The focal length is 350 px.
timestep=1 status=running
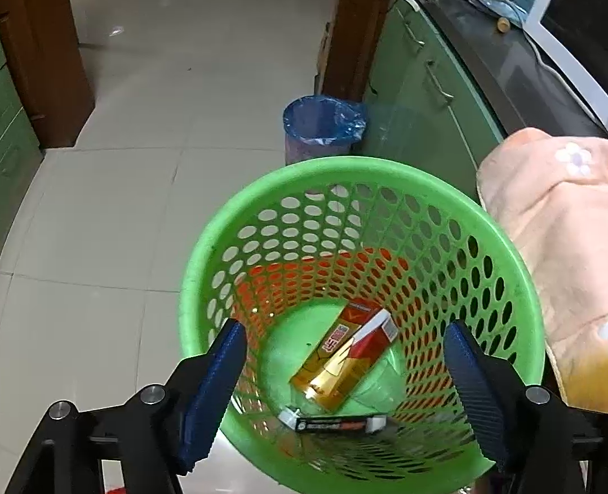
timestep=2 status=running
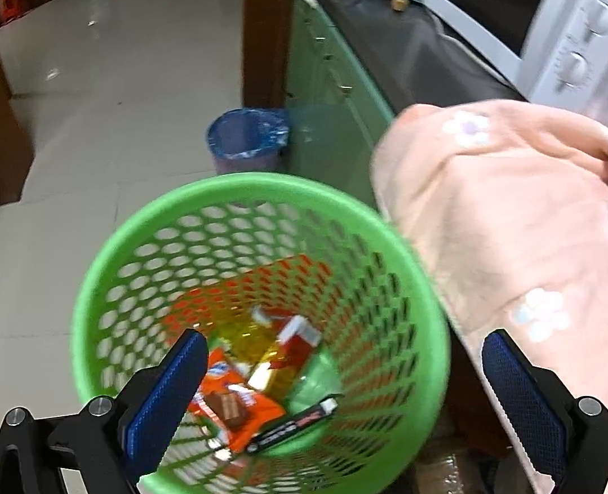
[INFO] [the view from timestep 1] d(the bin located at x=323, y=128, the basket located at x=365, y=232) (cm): 89.3
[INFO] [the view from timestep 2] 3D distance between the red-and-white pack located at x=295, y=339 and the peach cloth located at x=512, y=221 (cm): 26.3
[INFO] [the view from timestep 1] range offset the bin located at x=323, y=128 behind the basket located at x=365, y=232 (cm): 80.1
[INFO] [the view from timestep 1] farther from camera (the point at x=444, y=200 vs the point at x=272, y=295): point at x=272, y=295
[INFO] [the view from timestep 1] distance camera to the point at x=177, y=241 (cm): 106.3
